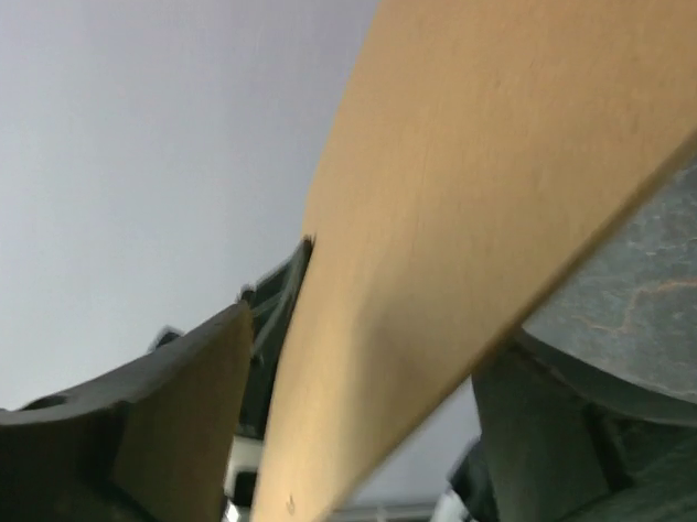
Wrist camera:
the board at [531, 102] approach depth from fingertips: 9 millimeters
the board side-to-side offset from the jaws: 38 millimeters to the right
